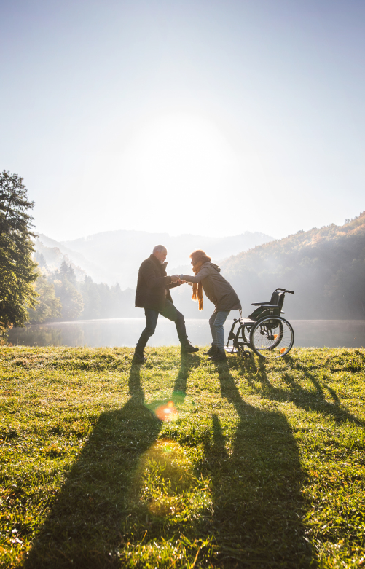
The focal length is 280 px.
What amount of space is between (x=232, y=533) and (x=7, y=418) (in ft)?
10.7

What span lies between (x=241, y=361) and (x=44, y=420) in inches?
191

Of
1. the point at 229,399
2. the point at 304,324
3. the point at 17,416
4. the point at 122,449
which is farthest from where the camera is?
the point at 304,324

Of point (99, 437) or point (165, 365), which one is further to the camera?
point (165, 365)

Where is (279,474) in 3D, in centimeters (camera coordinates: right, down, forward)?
(91, 178, 262)

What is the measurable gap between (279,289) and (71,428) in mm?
6500

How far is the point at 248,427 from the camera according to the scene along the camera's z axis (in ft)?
12.1

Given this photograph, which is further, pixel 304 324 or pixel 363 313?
pixel 363 313

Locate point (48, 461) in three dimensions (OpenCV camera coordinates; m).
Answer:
(-1.33, 1.77, 2.81)

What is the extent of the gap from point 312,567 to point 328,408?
9.88 feet

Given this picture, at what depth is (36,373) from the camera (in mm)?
6449

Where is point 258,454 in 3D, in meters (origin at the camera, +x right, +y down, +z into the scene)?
(0.82, 1.82, 2.99)

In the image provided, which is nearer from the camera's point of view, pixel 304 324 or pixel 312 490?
pixel 312 490

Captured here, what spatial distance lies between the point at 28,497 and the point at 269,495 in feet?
6.57

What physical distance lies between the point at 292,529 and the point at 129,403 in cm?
316

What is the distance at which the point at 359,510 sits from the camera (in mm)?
2149

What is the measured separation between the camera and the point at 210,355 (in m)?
7.80

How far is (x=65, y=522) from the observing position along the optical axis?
6.76ft

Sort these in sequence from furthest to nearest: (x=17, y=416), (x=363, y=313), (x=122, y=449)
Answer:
(x=363, y=313), (x=17, y=416), (x=122, y=449)

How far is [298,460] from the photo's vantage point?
283 cm

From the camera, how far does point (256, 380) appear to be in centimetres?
599

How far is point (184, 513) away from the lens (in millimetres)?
2174

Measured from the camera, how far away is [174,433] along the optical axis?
3.54m
